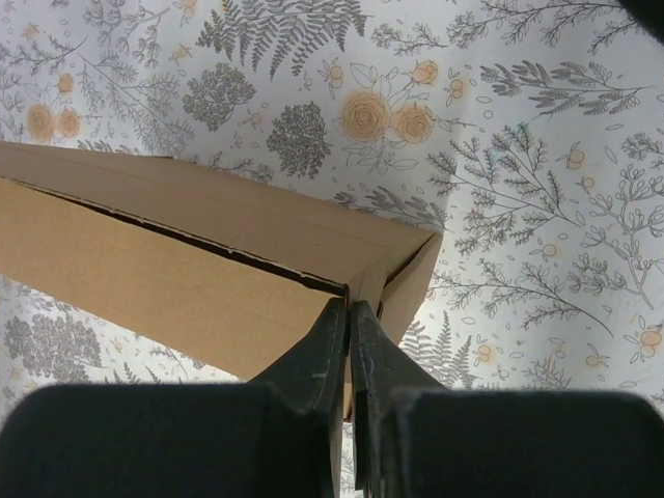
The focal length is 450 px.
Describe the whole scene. A brown cardboard box extends in from the left over a white surface printed with grey ferns, leafy sprigs and pale orange flowers. Two dark gripper fingers reach up from the bottom of the view and meet at the end of the box. Part of another dark shape shows in the top right corner.
I want to know how far the spot at pixel (396, 116) is from the camera. Give it in cm. Format: JSON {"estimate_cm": 35.3}
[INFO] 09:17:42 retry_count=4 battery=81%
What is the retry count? 4 retries
what is distance of the spot at pixel (363, 313) to the camera
Give it in cm. Format: JSON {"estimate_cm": 12.3}
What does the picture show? A dark gripper is at the edge of a brown cardboard box lying on a surface with a botanical print.
